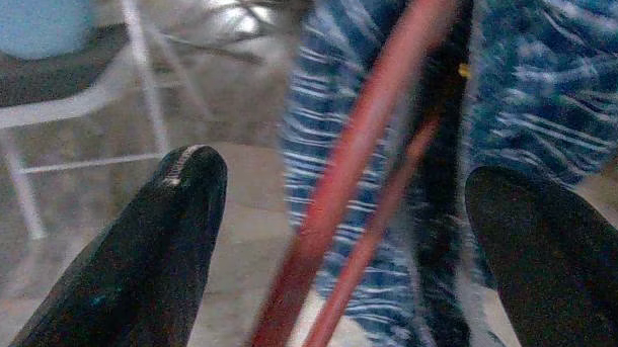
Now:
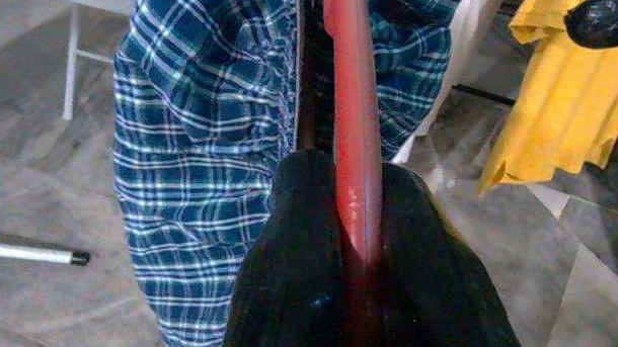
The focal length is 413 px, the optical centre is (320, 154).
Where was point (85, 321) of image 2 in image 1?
out of view
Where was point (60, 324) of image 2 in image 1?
out of view
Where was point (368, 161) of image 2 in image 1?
moved
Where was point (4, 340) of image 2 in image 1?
out of view
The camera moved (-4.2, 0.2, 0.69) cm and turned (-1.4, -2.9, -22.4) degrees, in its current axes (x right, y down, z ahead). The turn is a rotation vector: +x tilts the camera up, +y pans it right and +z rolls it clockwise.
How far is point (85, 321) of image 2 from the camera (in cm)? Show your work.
Match in image 1: out of view, so can't triangulate
Depth: about 77.7 cm
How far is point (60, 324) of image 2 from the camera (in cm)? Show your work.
Match in image 1: out of view, so can't triangulate
Depth: about 76.9 cm
